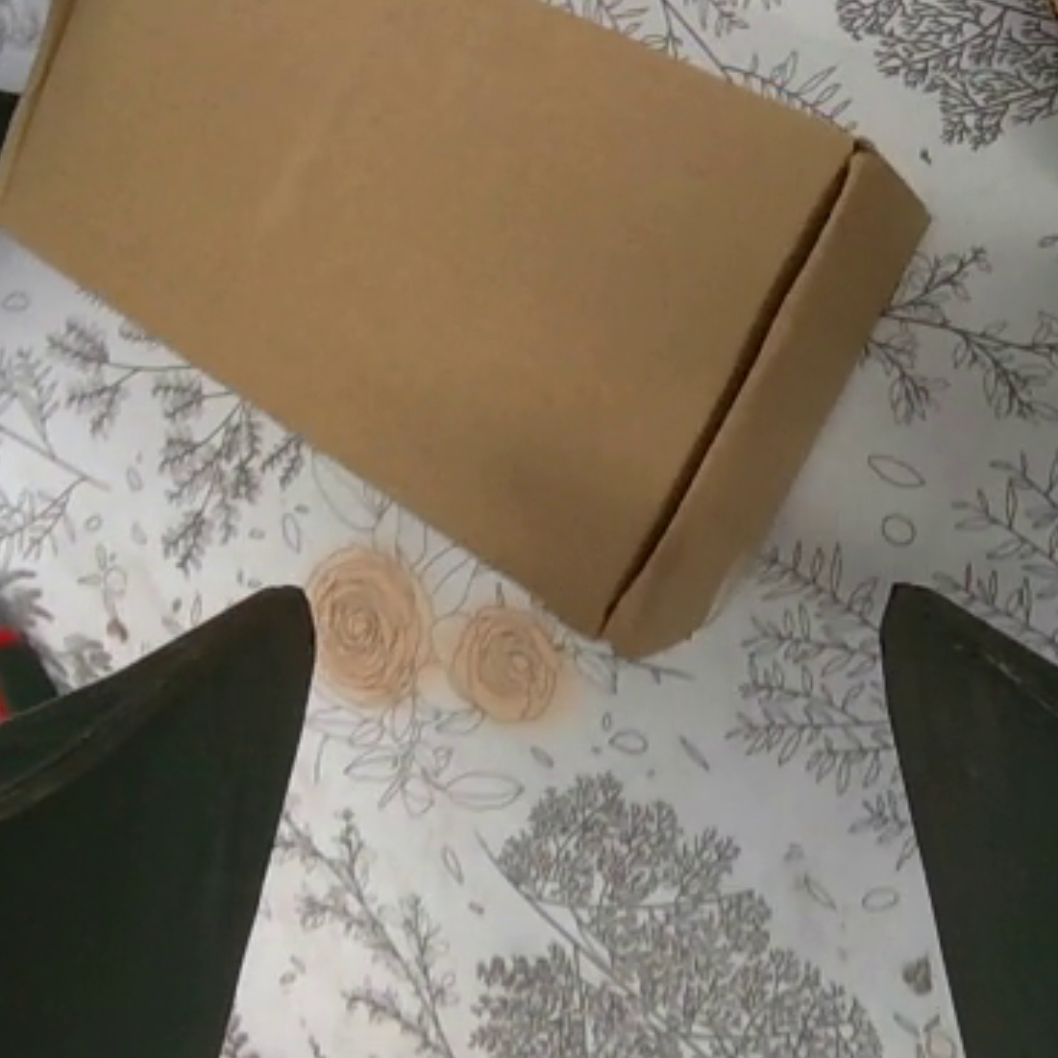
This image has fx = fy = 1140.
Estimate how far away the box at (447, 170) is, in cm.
20.5
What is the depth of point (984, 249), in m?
0.210
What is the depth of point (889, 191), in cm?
18.3
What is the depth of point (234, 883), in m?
0.118
